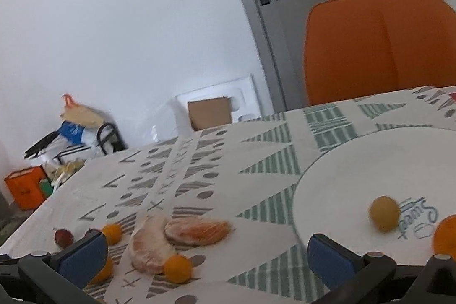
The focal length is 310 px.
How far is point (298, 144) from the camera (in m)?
0.389
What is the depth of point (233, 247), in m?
0.270
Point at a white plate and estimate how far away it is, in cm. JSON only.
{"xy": [440, 173], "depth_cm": 22.9}
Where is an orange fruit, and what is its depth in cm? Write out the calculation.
Location: (176, 268)
Edges: (177, 254), (177, 284)
Apparent size = 284 - 254 = 30 px
Physical size ≈ 2.5 cm
Depth = focal length * physical size / apparent size = 310 * 2.5 / 30 = 25.8 cm
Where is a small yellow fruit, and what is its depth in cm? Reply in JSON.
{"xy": [116, 235], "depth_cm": 33.4}
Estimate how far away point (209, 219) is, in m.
0.307
